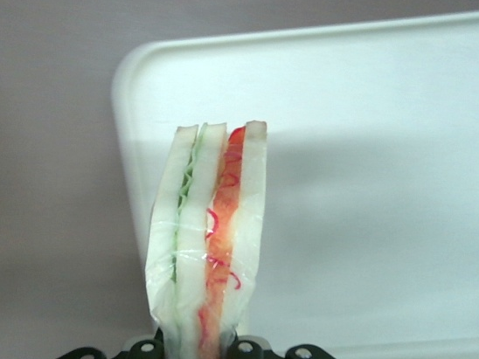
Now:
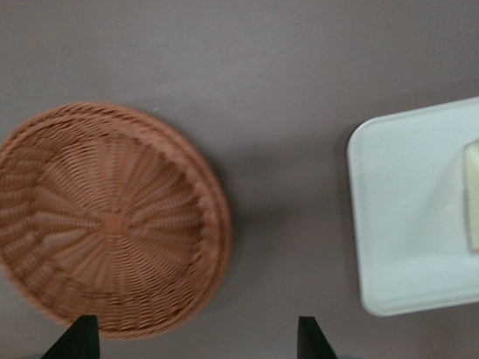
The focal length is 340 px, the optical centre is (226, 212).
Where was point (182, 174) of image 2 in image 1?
out of view
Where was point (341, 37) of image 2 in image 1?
out of view
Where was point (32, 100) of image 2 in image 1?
out of view
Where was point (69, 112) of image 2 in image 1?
out of view
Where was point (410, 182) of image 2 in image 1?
hidden
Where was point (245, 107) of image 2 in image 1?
out of view
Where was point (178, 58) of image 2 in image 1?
out of view
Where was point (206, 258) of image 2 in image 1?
out of view
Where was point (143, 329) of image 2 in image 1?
out of view
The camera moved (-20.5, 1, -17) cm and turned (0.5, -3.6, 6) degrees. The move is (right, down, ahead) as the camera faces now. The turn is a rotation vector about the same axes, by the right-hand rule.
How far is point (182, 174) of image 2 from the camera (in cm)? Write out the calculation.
In image 1: out of view, so can't triangulate
Estimated depth ~ 40.6 cm
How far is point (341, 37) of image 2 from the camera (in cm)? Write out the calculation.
In image 1: out of view, so can't triangulate
Estimated depth ~ 36.9 cm
